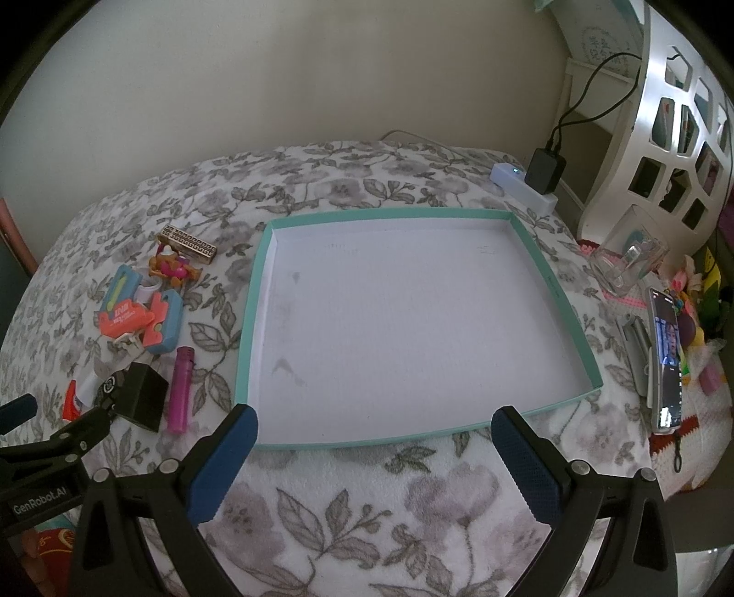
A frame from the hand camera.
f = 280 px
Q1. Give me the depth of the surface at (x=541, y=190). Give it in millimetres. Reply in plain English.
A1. 329 mm or so.

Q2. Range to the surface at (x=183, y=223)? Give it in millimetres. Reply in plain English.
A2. That's 332 mm.

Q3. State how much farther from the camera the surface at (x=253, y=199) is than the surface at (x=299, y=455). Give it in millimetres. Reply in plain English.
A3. Around 173 mm deeper.

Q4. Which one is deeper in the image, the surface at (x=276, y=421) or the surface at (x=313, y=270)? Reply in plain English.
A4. That would be the surface at (x=313, y=270).

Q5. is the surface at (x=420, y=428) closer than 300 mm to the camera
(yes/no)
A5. Yes

